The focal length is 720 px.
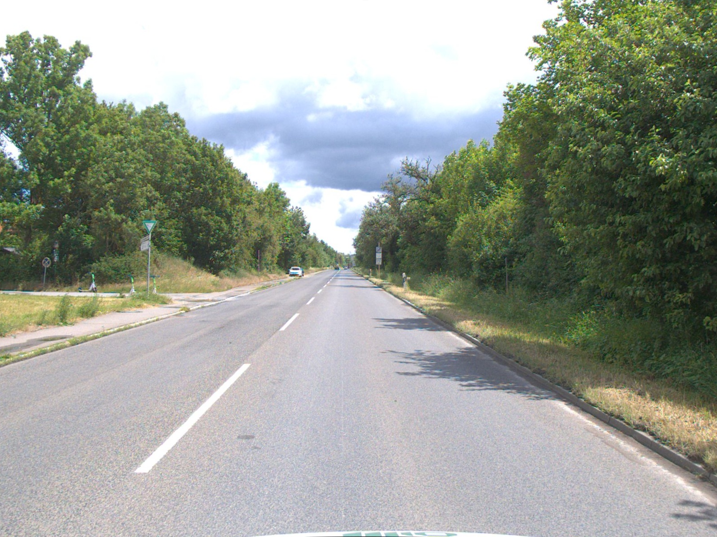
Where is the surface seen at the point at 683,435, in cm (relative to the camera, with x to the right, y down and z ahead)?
(276, 135, 614)

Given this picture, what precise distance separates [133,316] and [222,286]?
24.4 m

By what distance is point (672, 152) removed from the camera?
9287mm

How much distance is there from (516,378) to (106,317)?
16.7 metres

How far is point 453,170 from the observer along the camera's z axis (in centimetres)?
4818

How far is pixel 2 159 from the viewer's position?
4528 centimetres

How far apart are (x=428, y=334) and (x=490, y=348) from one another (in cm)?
285

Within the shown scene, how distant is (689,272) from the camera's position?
10.5 metres

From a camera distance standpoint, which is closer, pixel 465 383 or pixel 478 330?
pixel 465 383

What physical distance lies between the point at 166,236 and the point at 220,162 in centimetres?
722

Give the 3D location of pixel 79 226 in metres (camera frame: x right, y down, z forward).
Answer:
(-19.16, -2.75, 49.79)

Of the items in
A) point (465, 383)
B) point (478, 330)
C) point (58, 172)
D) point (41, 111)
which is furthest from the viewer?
point (58, 172)

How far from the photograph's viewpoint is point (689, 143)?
9.31 meters

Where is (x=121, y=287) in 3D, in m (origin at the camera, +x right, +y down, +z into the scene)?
(-14.19, 1.05, 43.37)

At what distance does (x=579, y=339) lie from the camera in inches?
583

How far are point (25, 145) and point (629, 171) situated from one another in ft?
153

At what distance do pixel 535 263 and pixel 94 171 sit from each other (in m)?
31.2

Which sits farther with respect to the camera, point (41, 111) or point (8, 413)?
point (41, 111)

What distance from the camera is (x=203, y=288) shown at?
44.1 m

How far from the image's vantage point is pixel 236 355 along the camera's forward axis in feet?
41.7

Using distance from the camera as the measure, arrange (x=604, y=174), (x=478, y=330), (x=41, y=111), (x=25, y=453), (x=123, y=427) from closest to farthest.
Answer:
(x=25, y=453) < (x=123, y=427) < (x=604, y=174) < (x=478, y=330) < (x=41, y=111)

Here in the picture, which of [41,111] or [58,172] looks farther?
[58,172]

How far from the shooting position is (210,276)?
1924 inches
